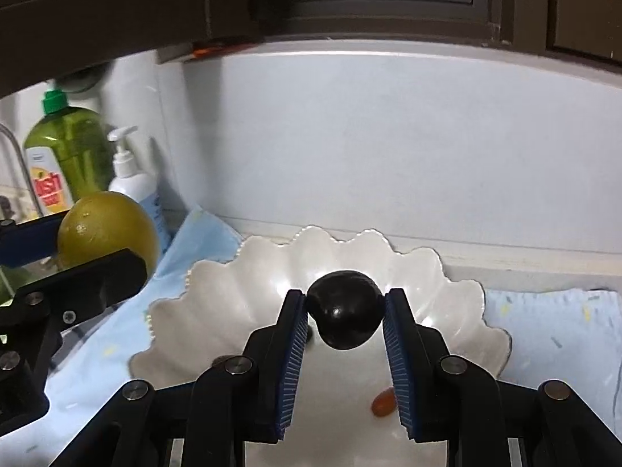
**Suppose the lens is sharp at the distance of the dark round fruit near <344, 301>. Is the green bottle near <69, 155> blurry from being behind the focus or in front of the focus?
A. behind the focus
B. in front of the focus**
A

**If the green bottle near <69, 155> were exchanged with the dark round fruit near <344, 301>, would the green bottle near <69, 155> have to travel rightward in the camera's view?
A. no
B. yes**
B

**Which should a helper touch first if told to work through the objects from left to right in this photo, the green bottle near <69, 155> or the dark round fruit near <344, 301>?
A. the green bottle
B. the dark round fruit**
A

